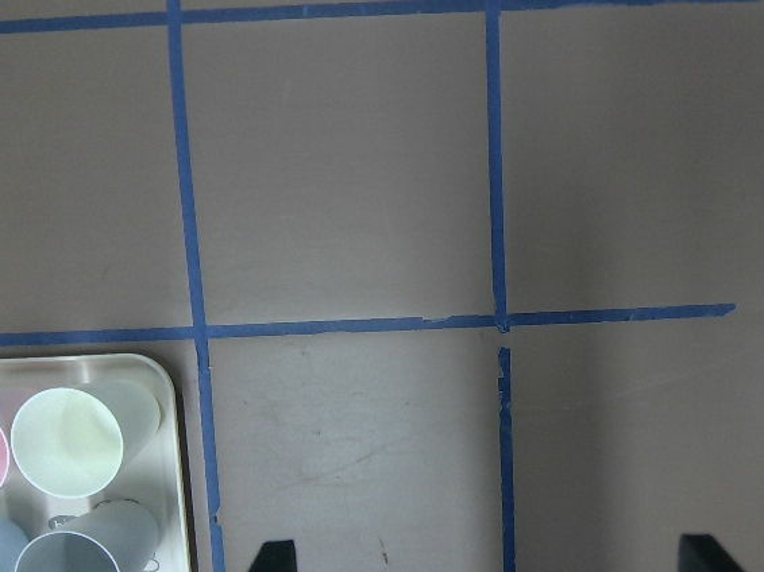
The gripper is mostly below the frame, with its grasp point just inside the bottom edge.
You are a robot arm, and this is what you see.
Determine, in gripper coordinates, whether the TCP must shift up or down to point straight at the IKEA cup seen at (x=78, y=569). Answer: down
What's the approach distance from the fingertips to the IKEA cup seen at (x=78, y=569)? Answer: roughly 29 centimetres
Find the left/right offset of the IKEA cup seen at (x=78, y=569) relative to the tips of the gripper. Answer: left: 28 centimetres
